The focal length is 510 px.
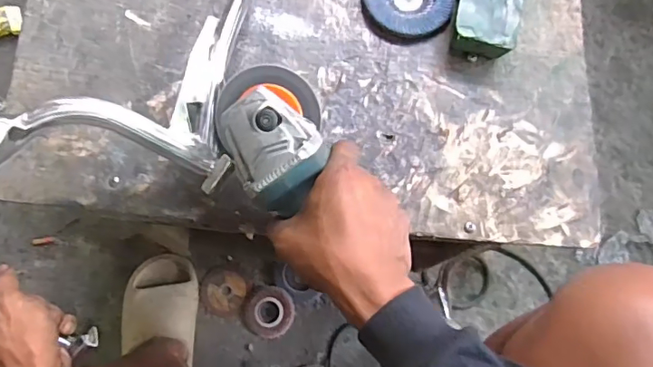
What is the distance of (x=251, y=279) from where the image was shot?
91.0 cm

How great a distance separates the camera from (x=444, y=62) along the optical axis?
0.553 m

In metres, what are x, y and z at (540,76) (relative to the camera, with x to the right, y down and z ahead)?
(0.226, -0.113, 0.558)

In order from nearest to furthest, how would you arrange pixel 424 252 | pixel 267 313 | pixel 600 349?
pixel 600 349
pixel 424 252
pixel 267 313

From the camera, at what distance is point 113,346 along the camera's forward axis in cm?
86.9

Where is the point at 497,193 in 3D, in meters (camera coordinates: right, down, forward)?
(0.169, 0.010, 0.519)

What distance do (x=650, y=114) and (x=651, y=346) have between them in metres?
0.894

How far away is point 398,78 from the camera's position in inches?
21.43

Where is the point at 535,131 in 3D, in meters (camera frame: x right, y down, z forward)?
(0.214, -0.053, 0.541)

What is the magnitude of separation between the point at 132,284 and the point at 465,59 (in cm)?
64.3

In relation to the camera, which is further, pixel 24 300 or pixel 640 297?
pixel 24 300

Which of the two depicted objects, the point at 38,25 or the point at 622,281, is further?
the point at 38,25

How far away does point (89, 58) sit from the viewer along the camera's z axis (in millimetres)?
535

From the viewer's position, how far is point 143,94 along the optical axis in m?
0.523

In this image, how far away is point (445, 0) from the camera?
0.559 m

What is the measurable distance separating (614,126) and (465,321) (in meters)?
0.508

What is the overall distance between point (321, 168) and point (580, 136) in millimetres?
310

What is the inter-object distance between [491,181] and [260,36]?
0.282 metres

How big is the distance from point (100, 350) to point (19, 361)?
1.606ft

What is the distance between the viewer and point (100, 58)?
1.757ft

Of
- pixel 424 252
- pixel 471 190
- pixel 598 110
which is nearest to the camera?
pixel 471 190

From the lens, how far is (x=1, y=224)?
0.919 meters
